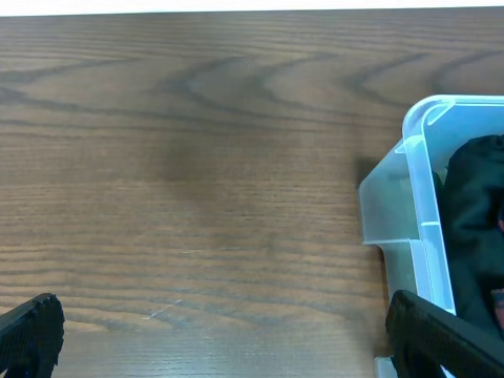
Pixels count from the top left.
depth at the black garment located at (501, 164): 25.7 centimeters
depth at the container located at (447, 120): 23.8 centimeters
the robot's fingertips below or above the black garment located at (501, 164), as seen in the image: below
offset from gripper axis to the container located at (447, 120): 16.3 centimeters to the right; 1.1 centimeters up
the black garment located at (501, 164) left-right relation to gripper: right
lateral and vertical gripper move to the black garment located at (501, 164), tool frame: 21.7 centimeters to the right; 2.4 centimeters down
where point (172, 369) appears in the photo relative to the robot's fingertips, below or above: below
